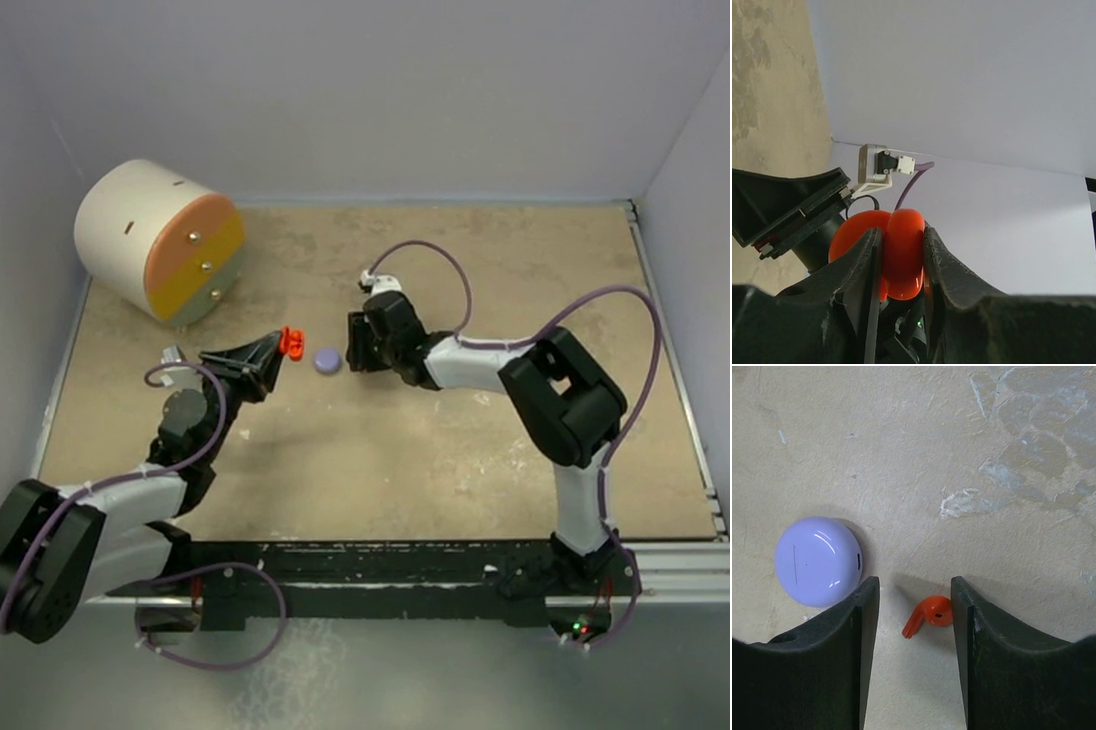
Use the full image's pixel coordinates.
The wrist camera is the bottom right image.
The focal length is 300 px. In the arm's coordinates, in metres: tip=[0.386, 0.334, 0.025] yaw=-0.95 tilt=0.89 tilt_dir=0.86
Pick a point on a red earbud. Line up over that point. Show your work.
Red earbud: at (929, 612)
Going straight down, the gripper lands at: (920, 581)
Error right in the image ≈ 0.005 m
Error up in the image ≈ -0.015 m
Image right, in the arm's axes = (cos(yaw), sin(yaw)) = (cos(-0.95), sin(-0.95)) = (0.582, -0.813)
Image up, in the arm's axes = (-sin(yaw), cos(yaw)) = (0.813, 0.582)
Move = error right * image right + error up * image up = 0.005 * (0.582, -0.813) + (-0.015) * (0.813, 0.582) = (-0.009, -0.013) m
Goal = tip + move = (0.386, 0.334) + (-0.009, -0.013) = (0.377, 0.321) m
Distance to move = sqrt((-0.009)^2 + (-0.013)^2) = 0.016 m
Lined up before the move (within 0.02 m)? 0.016 < 0.02, so yes
